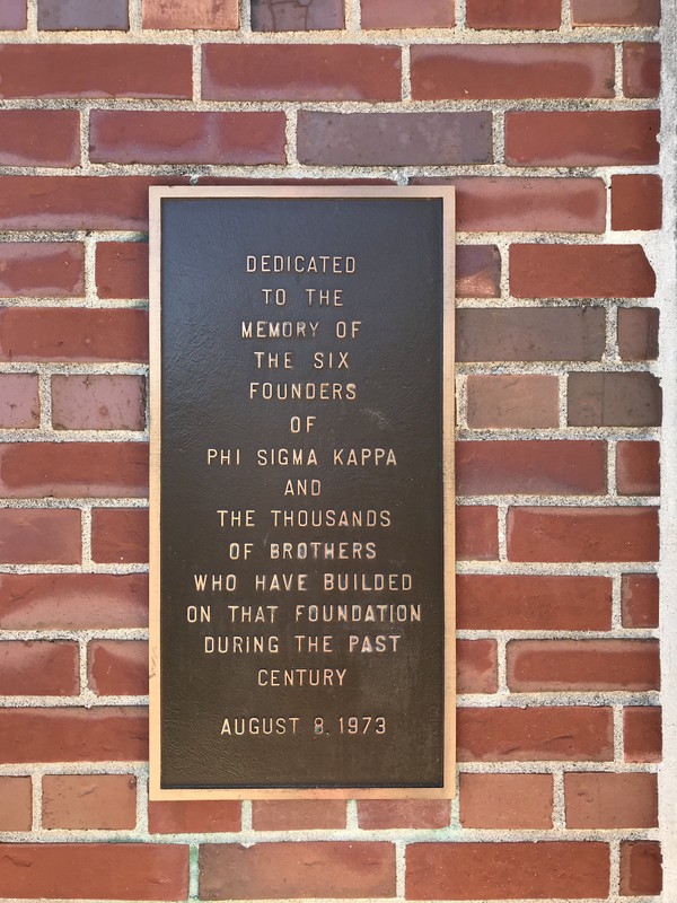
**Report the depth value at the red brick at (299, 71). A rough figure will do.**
1.18m

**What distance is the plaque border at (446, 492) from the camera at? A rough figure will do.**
1.19m

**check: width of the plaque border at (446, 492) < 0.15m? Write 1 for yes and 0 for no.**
0

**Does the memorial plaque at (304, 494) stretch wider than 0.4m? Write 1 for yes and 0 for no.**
0

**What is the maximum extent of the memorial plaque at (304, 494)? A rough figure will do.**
0.61m

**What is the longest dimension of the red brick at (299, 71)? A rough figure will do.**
0.20m

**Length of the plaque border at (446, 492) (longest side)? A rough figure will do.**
0.61m

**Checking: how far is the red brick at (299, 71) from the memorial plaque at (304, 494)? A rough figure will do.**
0.42m

